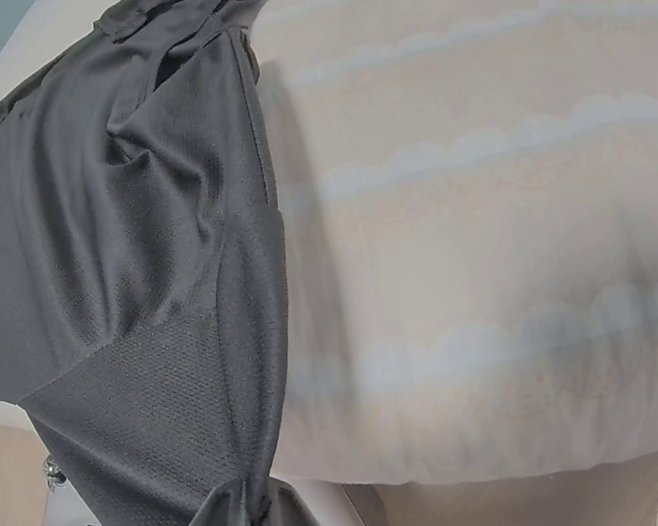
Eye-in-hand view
Prompt: How far back from the lens is the point at (199, 352)?
[A] 12.3 centimetres [B] 7.1 centimetres
Response: A

Prompt: What's the depth to the point at (206, 162)?
[A] 15.5 centimetres [B] 27.4 centimetres
Response: A

Prompt: Depth estimate for the point at (375, 280), please.
[A] 13.1 centimetres [B] 25.6 centimetres [C] 3.4 centimetres [D] 6.7 centimetres
Response: A

Prompt: Is it the point at (69, 313) or the point at (444, 449) that's closer to the camera?
[A] the point at (69, 313) [B] the point at (444, 449)
Response: B

Prompt: How far from the point at (444, 449) is the point at (298, 443)?
[A] 8.2 centimetres [B] 5.7 centimetres
Response: B

Prompt: What is the distance between the camera and the point at (298, 443)?
[A] 33.6 centimetres [B] 12.7 centimetres [C] 20.7 centimetres
Response: B

Prompt: i need the depth for the point at (415, 282)
[A] 12.7 centimetres [B] 27.1 centimetres
Response: A

Prompt: How far are the point at (206, 162) and the point at (415, 282) from each other?
[A] 10.8 centimetres [B] 16.7 centimetres
Response: A

